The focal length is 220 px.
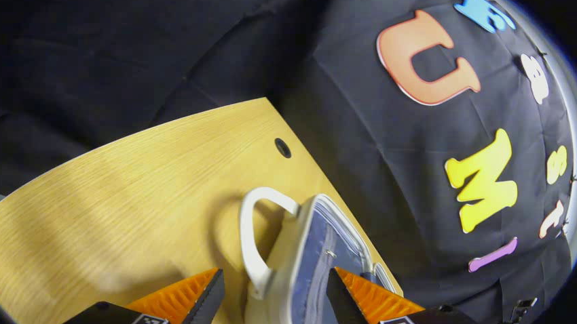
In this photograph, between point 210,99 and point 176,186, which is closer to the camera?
point 176,186

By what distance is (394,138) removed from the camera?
1.699ft

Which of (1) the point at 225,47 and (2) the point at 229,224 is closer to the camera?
(2) the point at 229,224

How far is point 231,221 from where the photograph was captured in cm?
21.9

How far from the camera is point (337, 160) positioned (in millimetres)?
576

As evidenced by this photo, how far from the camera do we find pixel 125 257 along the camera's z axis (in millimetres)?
108

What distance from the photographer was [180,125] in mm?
234

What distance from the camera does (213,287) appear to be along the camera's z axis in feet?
0.33

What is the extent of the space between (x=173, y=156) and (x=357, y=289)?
0.692 feet

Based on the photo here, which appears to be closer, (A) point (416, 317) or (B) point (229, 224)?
(A) point (416, 317)

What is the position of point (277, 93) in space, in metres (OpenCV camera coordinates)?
(-0.026, -0.201, 0.532)

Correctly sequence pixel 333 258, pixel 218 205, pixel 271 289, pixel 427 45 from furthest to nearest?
pixel 427 45 > pixel 333 258 > pixel 218 205 > pixel 271 289

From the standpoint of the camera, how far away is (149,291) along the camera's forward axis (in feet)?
0.34

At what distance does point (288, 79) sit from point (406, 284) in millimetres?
1047

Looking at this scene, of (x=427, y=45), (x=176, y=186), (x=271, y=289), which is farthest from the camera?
(x=427, y=45)

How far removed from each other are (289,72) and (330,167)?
30.7 centimetres

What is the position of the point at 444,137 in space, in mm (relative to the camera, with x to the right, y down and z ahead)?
(432, -91, 483)

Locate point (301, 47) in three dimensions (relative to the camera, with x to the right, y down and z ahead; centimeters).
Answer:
(3.4, -32.7, 46.6)

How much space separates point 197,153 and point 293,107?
358 mm

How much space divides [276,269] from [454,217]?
2.331ft

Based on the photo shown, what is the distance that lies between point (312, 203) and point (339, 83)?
1.250 ft

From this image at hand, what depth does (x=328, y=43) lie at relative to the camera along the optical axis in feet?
1.48

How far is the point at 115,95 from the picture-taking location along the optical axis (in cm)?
41.2
